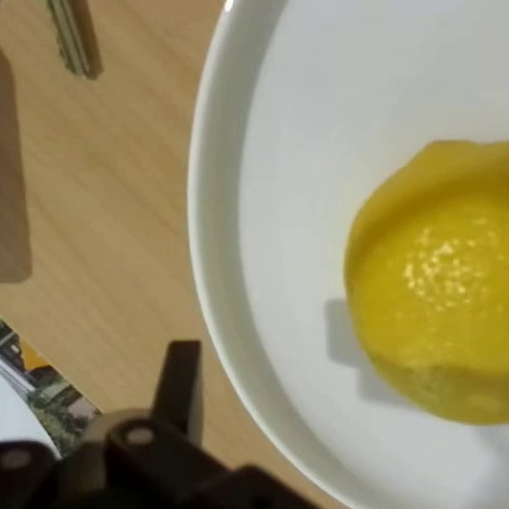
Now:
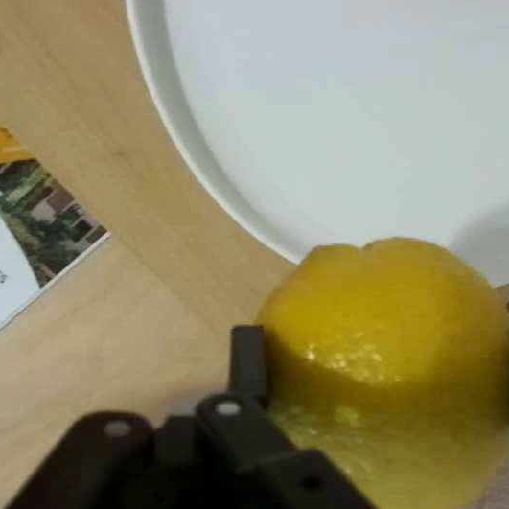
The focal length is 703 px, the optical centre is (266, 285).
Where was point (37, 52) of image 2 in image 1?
[78, 273]
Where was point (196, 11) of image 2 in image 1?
[276, 237]
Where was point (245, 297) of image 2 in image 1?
out of view
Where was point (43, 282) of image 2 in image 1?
hidden
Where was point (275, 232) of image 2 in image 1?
[355, 476]
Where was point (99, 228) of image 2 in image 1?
hidden
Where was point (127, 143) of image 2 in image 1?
hidden
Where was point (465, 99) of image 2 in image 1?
out of view
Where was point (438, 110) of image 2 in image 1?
out of view
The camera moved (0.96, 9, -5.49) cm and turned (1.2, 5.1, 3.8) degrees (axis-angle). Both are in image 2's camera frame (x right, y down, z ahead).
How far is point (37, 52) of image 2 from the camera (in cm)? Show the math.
In image 1: (78, 273)
Lens distortion: small
Without the rotation = (78, 273) rotated by (-1.2, -5.1, -3.8) degrees = (9, 303)
Disparity in y = 303 − 52 = 251 px
Pixels from centre = 303 − 285 = 18 px
Depth = (focal length × move down − pixels from centre × move ahead) ÷ disparity = (703 × 9 − 18 × (-5.49)) ÷ 251 = (6327 − (-98.82)) ÷ 251 = 6425.82 ÷ 251 = 25.6 cm
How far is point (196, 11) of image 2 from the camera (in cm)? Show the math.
In image 1: (276, 237)
Lens distortion: small
Without the rotation = (276, 237) rotated by (-1.2, -5.1, -3.8) degrees = (211, 253)
Disparity in y = 253 − 11 = 242 px
Pixels from centre = 253 − 285 = -32 px
Depth = (focal length × move down − pixels from centre × move ahead) ÷ disparity = (703 × 9 − (-32) × (-5.49)) ÷ 242 = (6327 − 175.68) ÷ 242 = 6151.32 ÷ 242 = 25.4 cm
